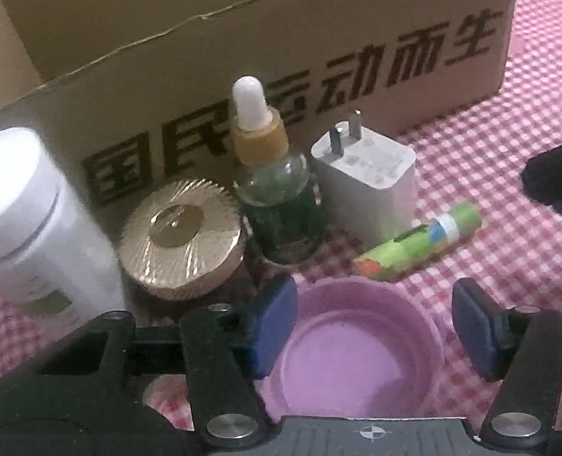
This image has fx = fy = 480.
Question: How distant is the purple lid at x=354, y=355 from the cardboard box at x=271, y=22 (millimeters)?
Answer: 142 mm

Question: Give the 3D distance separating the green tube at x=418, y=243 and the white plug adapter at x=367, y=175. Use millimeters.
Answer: 41 mm

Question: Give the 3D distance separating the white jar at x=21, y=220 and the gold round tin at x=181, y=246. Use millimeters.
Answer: 70 mm

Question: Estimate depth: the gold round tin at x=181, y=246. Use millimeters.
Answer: 196 mm

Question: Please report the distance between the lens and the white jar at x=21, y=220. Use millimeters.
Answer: 144 mm

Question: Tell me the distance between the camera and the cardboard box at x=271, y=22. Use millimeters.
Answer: 184 mm

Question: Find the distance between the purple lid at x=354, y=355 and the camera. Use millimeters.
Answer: 196 mm

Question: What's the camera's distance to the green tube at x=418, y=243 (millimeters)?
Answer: 209 mm

